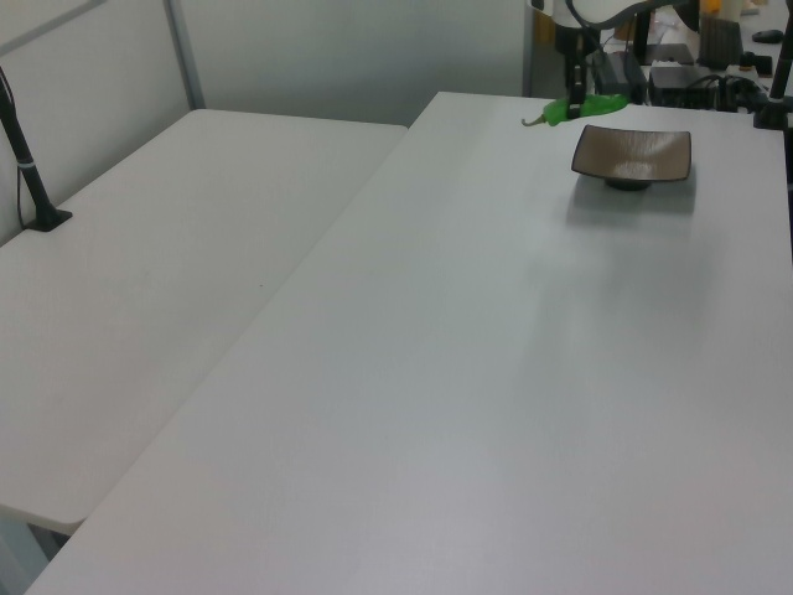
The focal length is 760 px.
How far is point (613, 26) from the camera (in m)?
1.068
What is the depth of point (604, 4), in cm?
103.8
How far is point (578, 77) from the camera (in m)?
1.253
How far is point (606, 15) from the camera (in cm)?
104.9
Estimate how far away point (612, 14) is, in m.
1.044
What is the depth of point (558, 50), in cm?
125.6
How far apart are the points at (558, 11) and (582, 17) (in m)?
0.138
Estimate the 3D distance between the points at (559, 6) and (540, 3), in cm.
5.2
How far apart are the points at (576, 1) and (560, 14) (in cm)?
14.1
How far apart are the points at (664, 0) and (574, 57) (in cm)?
25.4
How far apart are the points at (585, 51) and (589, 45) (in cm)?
1.1
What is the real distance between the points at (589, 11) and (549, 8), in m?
0.173
